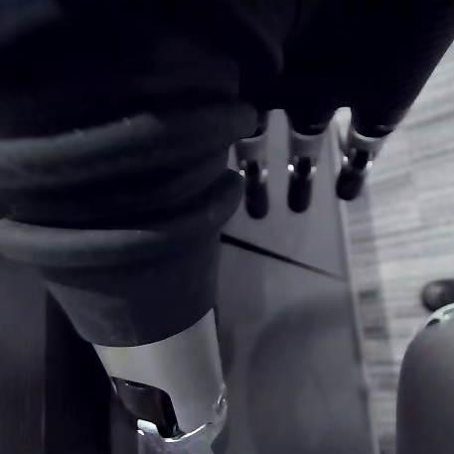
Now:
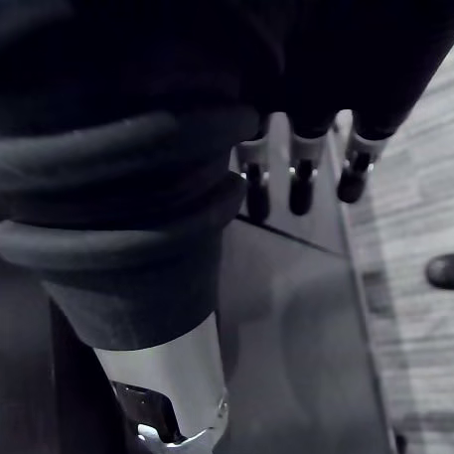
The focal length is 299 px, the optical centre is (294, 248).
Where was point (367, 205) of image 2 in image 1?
[366, 224]
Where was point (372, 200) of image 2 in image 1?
[371, 219]
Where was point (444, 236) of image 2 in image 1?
[442, 262]
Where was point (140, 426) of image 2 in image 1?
on the gripper
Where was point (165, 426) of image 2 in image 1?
on the gripper
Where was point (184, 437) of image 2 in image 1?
on the gripper
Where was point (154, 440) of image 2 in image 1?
on the gripper
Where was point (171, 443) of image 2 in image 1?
on the gripper
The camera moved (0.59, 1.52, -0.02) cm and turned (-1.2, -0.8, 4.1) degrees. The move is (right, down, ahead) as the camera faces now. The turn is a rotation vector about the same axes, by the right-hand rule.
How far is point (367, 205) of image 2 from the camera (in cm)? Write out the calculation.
In image 1: (366, 224)
Lens distortion: small
Corrected for the turn = (366, 224) rotated by (1.2, 0.8, -4.1) degrees = (368, 212)
Parallax in y = 212 − 205 = 7 px, too small to triangulate
Estimated depth ≈ 61.9 cm
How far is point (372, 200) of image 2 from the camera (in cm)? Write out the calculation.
In image 1: (371, 219)
Lens distortion: small
Corrected for the turn = (371, 219) rotated by (1.2, 0.8, -4.1) degrees = (373, 207)
Parallax in y = 207 − 200 = 7 px, too small to triangulate
Estimated depth ≈ 61.5 cm
